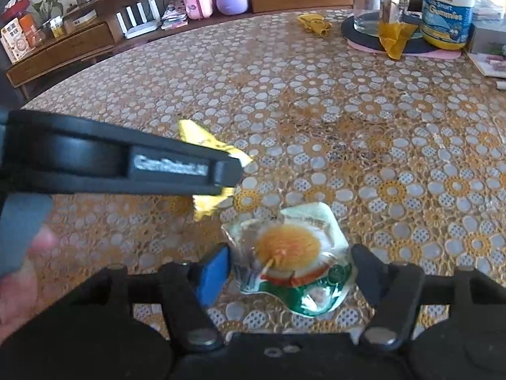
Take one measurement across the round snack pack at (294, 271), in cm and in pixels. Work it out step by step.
True size ≈ 4.6 cm
Endpoints: (280, 216), (306, 316)
Apparent size = sqrt((306 - 280)^2 + (316 - 216)^2) = 103 px
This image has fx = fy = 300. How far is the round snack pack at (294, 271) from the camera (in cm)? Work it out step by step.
Distance from the camera = focal length * true size / apparent size = 300 * 4.6 / 103 = 13.4 cm
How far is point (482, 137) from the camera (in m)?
0.217
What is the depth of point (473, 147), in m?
0.211
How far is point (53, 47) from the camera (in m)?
1.360
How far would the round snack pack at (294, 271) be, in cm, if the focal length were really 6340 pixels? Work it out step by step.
Distance from the camera = focal length * true size / apparent size = 6340 * 4.6 / 103 = 283.1 cm
